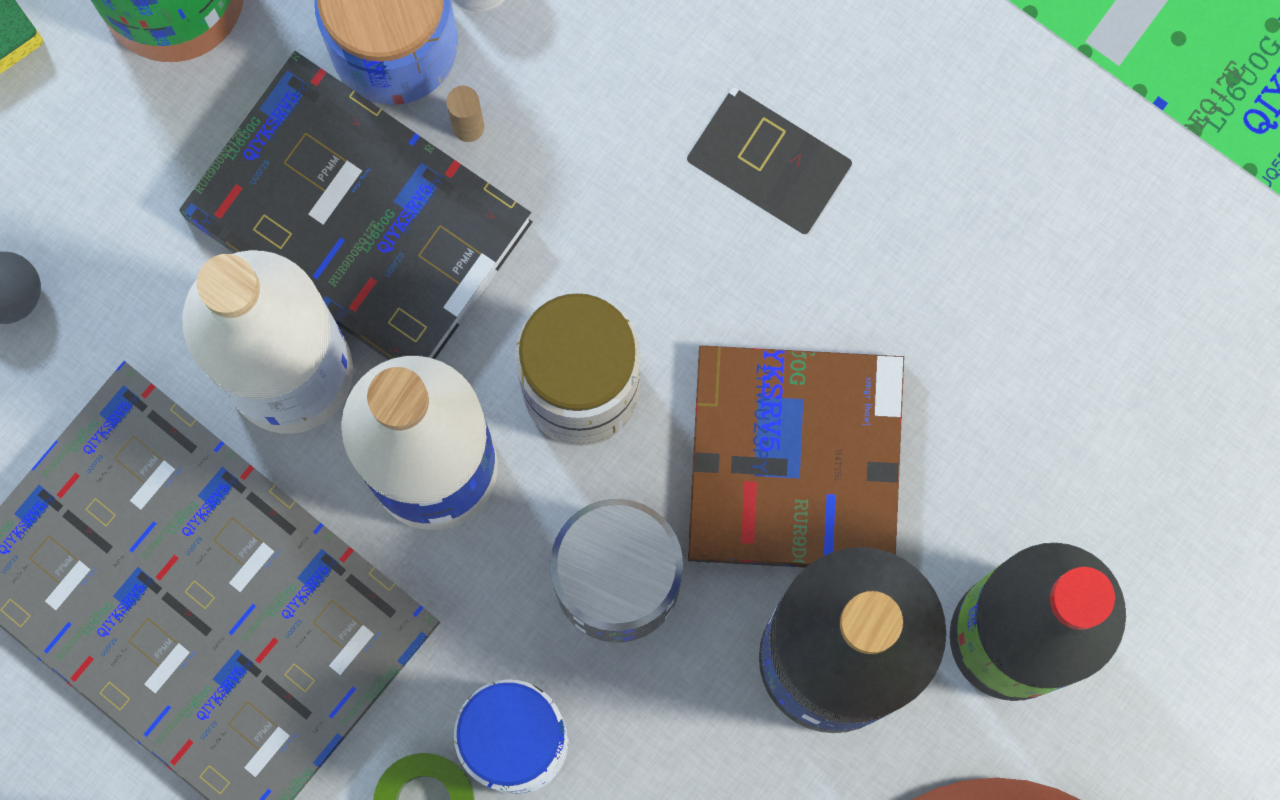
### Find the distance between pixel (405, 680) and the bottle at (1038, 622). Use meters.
About 0.42 m.

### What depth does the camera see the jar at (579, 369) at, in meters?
About 1.77 m.

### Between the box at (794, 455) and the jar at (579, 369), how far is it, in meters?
About 0.18 m.

